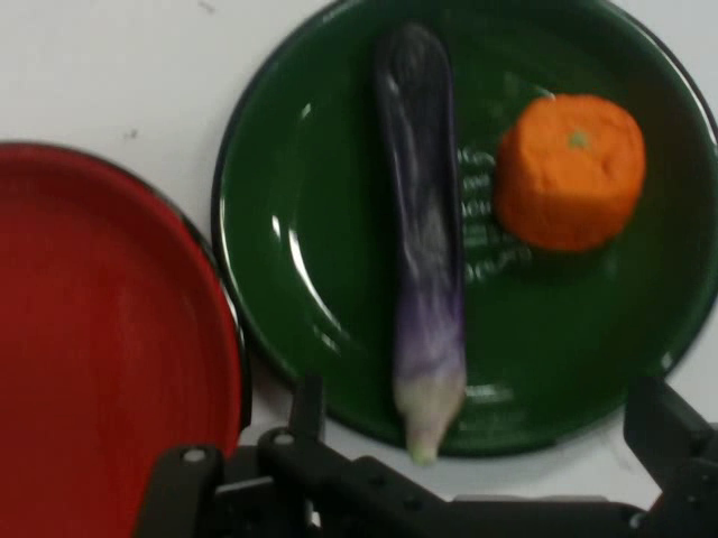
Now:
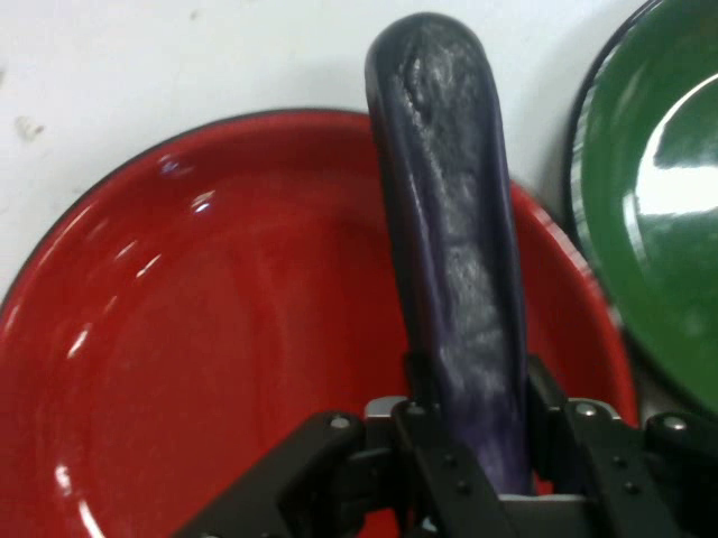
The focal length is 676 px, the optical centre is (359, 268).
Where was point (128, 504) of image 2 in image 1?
out of view
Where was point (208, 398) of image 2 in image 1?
out of view
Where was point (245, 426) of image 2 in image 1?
out of view
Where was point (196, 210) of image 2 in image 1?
out of view
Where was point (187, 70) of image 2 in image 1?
out of view
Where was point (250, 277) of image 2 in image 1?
out of view
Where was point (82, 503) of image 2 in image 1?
out of view
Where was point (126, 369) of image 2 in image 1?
out of view
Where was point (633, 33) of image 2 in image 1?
[273, 69]
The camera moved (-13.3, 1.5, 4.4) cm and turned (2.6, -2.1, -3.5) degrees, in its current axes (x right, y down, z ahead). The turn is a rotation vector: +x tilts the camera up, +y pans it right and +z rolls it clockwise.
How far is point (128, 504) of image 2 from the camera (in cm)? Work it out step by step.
Same point in image 1: out of view, so can't triangulate
Depth ≈ 27.1 cm
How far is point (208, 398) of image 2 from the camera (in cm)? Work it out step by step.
Same point in image 1: out of view, so can't triangulate
Depth ≈ 28.2 cm
